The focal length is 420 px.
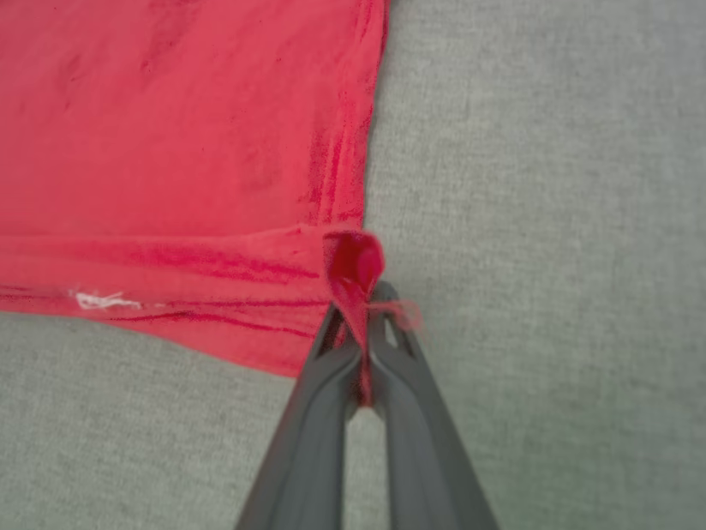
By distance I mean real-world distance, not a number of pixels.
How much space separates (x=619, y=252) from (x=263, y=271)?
0.119 meters

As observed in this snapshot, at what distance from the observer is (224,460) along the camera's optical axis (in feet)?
0.453

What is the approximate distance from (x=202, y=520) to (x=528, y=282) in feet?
0.433

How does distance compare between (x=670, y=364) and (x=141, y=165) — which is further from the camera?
(x=141, y=165)

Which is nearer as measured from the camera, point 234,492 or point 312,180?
point 234,492

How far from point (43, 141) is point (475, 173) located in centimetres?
20.5

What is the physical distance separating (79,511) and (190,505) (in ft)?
0.148

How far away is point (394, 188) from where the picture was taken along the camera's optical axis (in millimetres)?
157

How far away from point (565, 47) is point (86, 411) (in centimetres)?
23.6

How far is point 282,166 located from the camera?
17.0 cm

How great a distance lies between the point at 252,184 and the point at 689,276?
15.6 centimetres

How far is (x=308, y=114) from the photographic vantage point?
17.6cm

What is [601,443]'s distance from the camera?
11.6 centimetres

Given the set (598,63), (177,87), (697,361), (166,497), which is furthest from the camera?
(177,87)

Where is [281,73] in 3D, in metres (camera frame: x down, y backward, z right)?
(-0.086, -0.188, -0.032)

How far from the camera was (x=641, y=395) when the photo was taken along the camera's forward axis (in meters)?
0.118

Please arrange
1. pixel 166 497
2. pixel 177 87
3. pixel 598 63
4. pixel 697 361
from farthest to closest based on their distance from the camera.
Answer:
pixel 177 87 → pixel 598 63 → pixel 166 497 → pixel 697 361

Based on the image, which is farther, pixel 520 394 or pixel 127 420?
pixel 127 420

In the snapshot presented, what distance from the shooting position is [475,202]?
0.149 metres

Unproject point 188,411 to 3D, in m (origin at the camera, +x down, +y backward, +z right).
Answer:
(0.051, -0.146, -0.057)

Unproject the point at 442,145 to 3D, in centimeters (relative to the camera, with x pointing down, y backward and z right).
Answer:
(-4.6, -16.0, 3.4)

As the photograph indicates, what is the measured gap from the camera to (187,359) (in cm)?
15.2

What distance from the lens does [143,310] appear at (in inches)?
6.23
